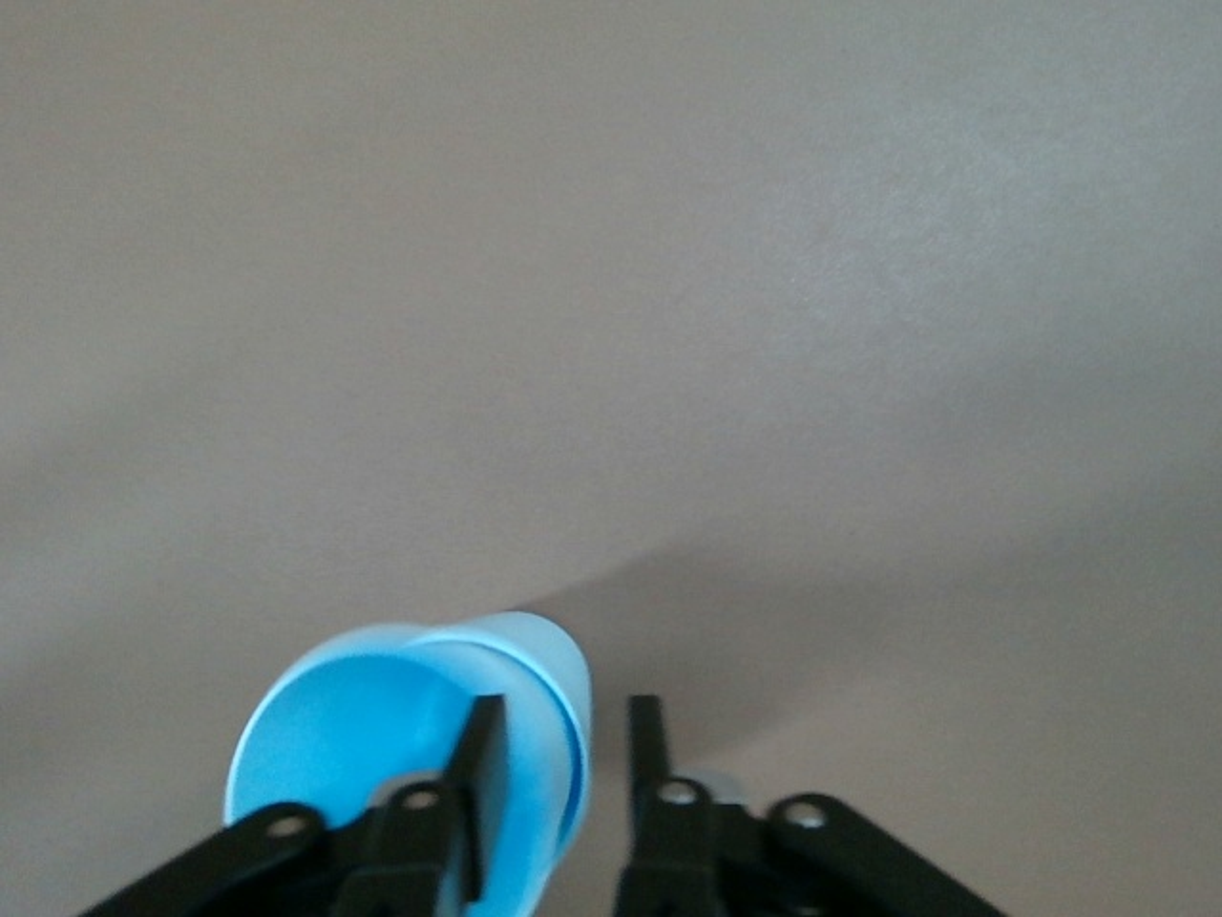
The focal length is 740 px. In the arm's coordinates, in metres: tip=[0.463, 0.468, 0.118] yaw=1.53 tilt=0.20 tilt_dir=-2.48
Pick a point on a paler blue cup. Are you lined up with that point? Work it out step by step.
Paler blue cup: at (367, 711)
Going straight down, the gripper lands at: (581, 706)
Error right in the picture ≈ -0.047 m
Error up in the picture ≈ 0.002 m
Picture right, in the arm's axes = (cos(yaw), sin(yaw)) = (cos(1.53), sin(1.53)) = (0.041, 0.999)
Picture up, in the arm's axes = (-sin(yaw), cos(yaw)) = (-0.999, 0.041)
Move = error right * picture right + error up * picture up = -0.047 * (0.041, 0.999) + 0.002 * (-0.999, 0.041) = (-0.004, -0.047) m
Goal = tip + move = (0.463, 0.468) + (-0.004, -0.047) = (0.459, 0.421) m
Distance to move = sqrt((-0.004)^2 + (-0.047)^2) = 0.047 m
Lined up (within 0.02 m)? 0.047 >= 0.02, so no
